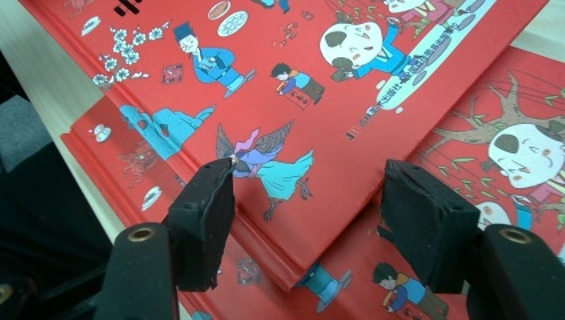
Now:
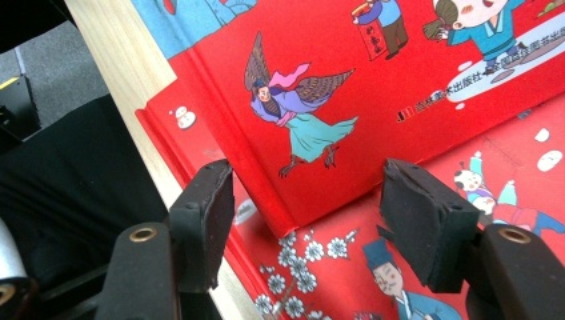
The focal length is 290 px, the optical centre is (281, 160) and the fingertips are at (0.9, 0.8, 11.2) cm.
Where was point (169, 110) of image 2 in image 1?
[90, 129]
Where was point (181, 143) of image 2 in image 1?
[100, 154]
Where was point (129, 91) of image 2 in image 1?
[64, 124]
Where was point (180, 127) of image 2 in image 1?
[98, 141]
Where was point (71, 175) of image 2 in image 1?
[23, 215]
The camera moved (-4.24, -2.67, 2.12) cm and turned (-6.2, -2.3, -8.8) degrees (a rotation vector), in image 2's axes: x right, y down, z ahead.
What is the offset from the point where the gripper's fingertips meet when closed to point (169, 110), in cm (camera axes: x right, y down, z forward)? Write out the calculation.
In image 1: (90, 129)
Lens distortion: small
Corrected for the turn = (90, 129) rotated by (6.2, 2.3, 8.8) degrees = (111, 70)
Disparity in x = 111 − 169 = -58 px
Pixels from centre = 111 − 281 = -170 px
Depth = (focal length × move right − pixels from centre × move ahead) ÷ disparity = (290 × (-4.24) − (-170) × 2.12) ÷ (-58) = (-1229.6 − (-360.4)) ÷ (-58) = -869.2 ÷ (-58) = 15.0 cm
Right of the camera = (x − centre x) × depth ÷ focal length = (169 − 281) × 15.0 ÷ 290 = -5.8 cm
Down from the camera = (y − centre y) × depth ÷ focal length = (110 − 160) × 15.0 ÷ 290 = -2.6 cm
From the fingertips = (right, down, depth) − fingertips = (-5.8, -2.6, 15.0) − (0.9, 0.8, 11.2) = (-6.7, -3.4, 3.8) cm
Would closing now pinch that exact spot? no
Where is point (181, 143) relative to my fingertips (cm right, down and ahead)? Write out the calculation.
In image 1: (100, 154)
Lens distortion: small
Corrected for the turn = (100, 154) rotated by (6.2, 2.3, 8.8) degrees = (119, 96)
Disparity in x = 119 − 181 = -62 px
Pixels from centre = 119 − 281 = -162 px
Depth = (focal length × move right − pixels from centre × move ahead) ÷ disparity = (290 × (-4.24) − (-162) × 2.12) ÷ (-62) = (-1229.6 − (-343.44)) ÷ (-62) = -886.16 ÷ (-62) = 14.3 cm
Right of the camera = (x − centre x) × depth ÷ focal length = (181 − 281) × 14.3 ÷ 290 = -4.9 cm
Down from the camera = (y − centre y) × depth ÷ focal length = (143 − 160) × 14.3 ÷ 290 = -0.8 cm
From the fingertips = (right, down, depth) − fingertips = (-4.9, -0.8, 14.3) − (0.9, 0.8, 11.2) = (-5.8, -1.6, 3.1) cm
Would closing now pinch that exact spot? no
